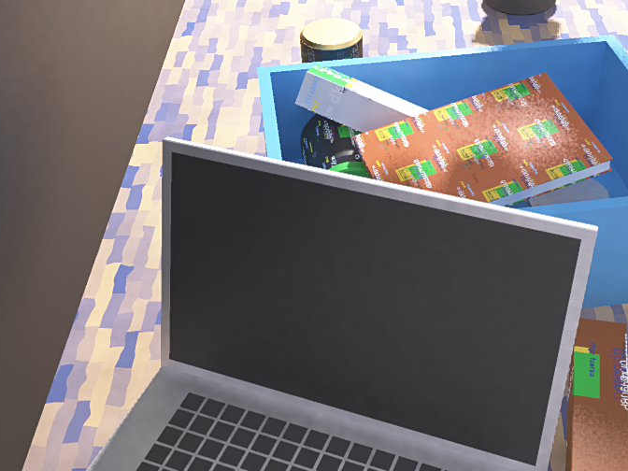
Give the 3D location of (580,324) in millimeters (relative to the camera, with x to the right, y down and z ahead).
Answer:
(231, 77, 786)

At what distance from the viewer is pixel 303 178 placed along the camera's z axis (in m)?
0.695

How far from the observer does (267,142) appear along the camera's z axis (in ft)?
2.901

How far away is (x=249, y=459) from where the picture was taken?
28.77 inches

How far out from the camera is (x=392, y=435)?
29.19 inches

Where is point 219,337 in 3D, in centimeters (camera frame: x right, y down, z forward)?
(-8.0, 8.7, 77.8)

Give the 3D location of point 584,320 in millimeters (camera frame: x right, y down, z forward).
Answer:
(236, 74, 790)

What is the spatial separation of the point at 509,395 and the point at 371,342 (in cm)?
11.4

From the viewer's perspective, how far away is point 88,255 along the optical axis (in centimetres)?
92.6

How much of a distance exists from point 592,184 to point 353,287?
0.359 m

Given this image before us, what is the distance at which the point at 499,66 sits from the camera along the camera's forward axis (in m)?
1.013

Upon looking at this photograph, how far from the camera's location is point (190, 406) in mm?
776

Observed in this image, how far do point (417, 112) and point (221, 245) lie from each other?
0.986 ft

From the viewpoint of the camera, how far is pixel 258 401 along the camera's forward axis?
2.550ft

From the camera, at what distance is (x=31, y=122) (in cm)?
77.9

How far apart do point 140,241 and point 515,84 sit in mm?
419
